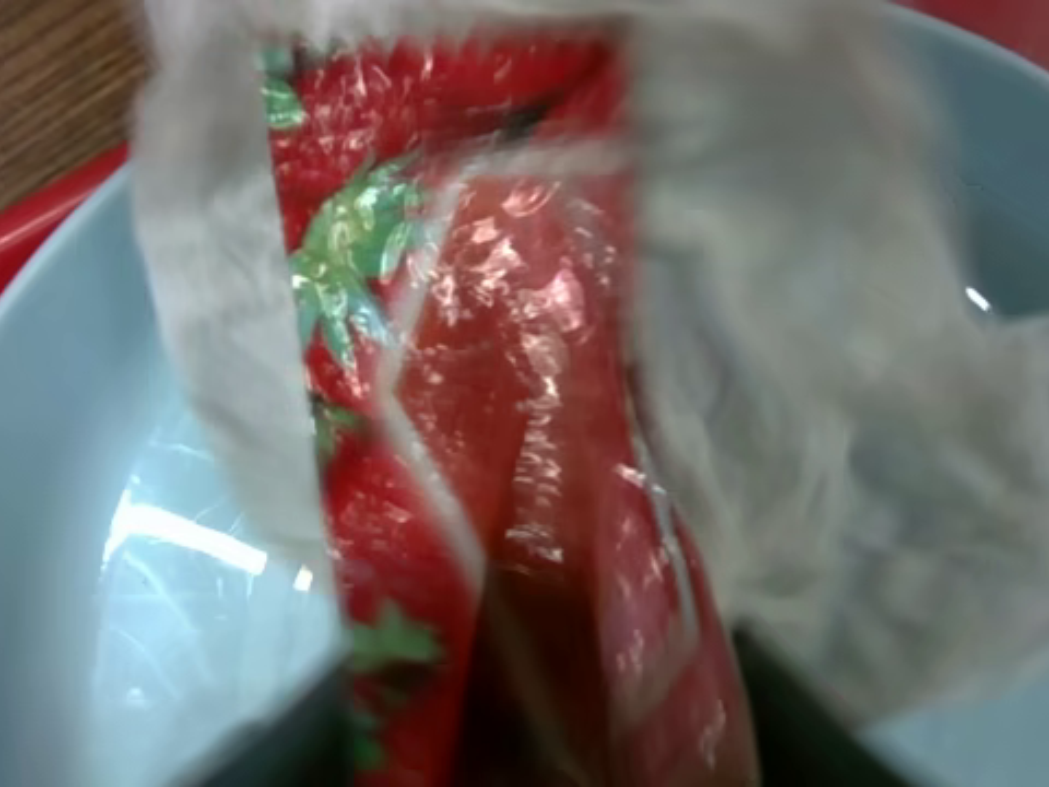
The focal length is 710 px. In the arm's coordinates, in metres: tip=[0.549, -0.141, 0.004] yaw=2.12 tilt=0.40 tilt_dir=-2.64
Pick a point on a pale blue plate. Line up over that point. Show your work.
Pale blue plate: pixel (18, 591)
Going straight down, the gripper lands at: (558, 647)
Error right in the image ≈ -0.069 m
Error up in the image ≈ 0.008 m
Image right, in the arm's axes = (cos(yaw), sin(yaw)) = (cos(2.12), sin(2.12)) = (-0.522, 0.853)
Image up, in the arm's axes = (-sin(yaw), cos(yaw)) = (-0.853, -0.522)
Move = error right × image right + error up × image up = -0.069 × (-0.522, 0.853) + 0.008 × (-0.853, -0.522) = (0.029, -0.063) m
Target = tip + move = (0.549, -0.141) + (0.029, -0.063) = (0.578, -0.204) m
Length of the move = √(0.029² + (-0.063)²) = 0.069 m
Lined up before the move (within 0.02 m)? 0.069 ≥ 0.02, so no
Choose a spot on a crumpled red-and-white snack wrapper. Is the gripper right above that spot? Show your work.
Crumpled red-and-white snack wrapper: pixel (521, 438)
Going straight down, the gripper lands at: (558, 647)
Error right in the image ≈ -0.005 m
Error up in the image ≈ 0.031 m
Image right, in the arm's axes = (cos(yaw), sin(yaw)) = (cos(2.12), sin(2.12)) = (-0.522, 0.853)
Image up, in the arm's axes = (-sin(yaw), cos(yaw)) = (-0.853, -0.522)
Move = error right × image right + error up × image up = -0.005 × (-0.522, 0.853) + 0.031 × (-0.853, -0.522) = (-0.024, -0.020) m
Target = tip + move = (0.549, -0.141) + (-0.024, -0.020) = (0.525, -0.161) m
Length of the move = √((-0.024)² + (-0.020)²) = 0.031 m
Lined up (within 0.02 m)? 0.031 ≥ 0.02, so no
